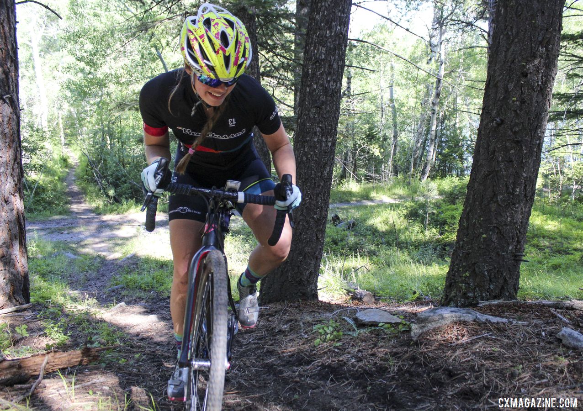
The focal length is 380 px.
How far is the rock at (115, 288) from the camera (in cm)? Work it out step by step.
Opposite edges: (106, 291), (124, 285)
Real span ≈ 33.2 cm
Span in pixels = √((124 - 106)² + (291 - 285)²) = 19 px
Depth = focal length · real span / span in pixels = 380 · 33.2 / 19 = 664.0 cm
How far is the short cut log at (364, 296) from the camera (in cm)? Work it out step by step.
Opposite edges: (352, 292), (374, 301)
Real span ≈ 35.5 cm
Span in pixels = √((374 - 352)² + (301 - 292)²) = 24 px
Depth = focal length · real span / span in pixels = 380 · 35.5 / 24 = 562.1 cm
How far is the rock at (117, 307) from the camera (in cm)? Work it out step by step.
Opposite edges: (109, 310), (125, 304)
Real span ≈ 23.2 cm
Span in pixels = √((125 - 109)² + (310 - 304)²) = 17 px
Depth = focal length · real span / span in pixels = 380 · 23.2 / 17 = 518.6 cm
